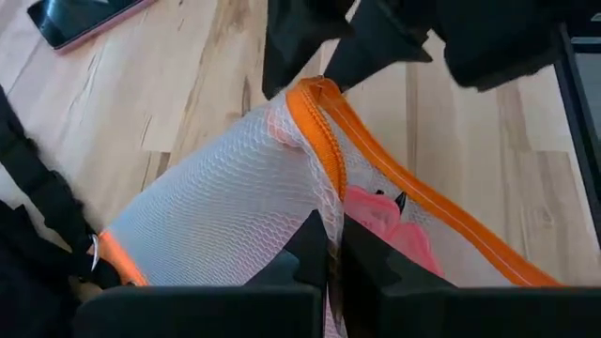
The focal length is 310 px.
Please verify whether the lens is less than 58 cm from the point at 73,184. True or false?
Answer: True
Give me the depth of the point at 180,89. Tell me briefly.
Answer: Roughly 33 cm from the viewpoint.
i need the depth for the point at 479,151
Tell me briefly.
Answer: Estimated at 27 cm.
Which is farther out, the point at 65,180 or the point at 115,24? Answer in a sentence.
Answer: It's the point at 115,24.
